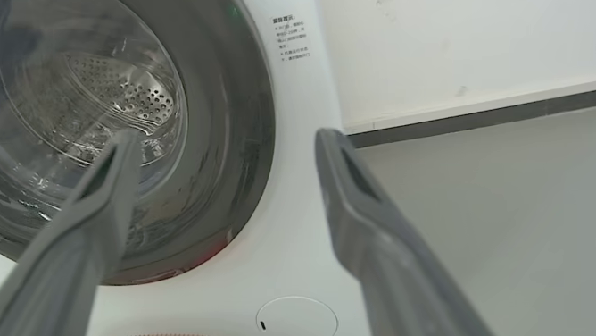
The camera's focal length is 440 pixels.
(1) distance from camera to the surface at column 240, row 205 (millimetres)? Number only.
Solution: 489
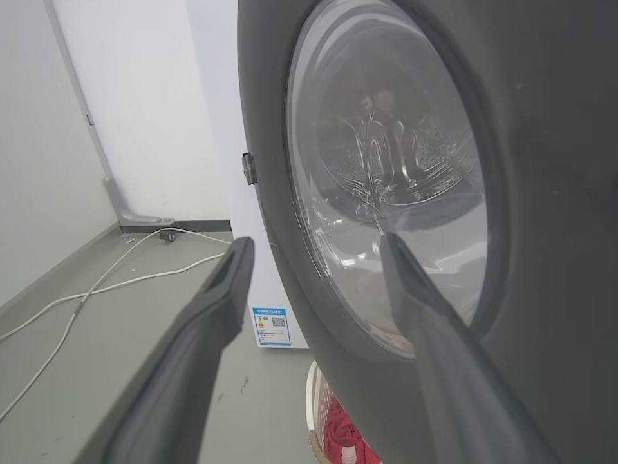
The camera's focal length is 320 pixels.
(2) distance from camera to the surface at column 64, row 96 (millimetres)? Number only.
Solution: 1009
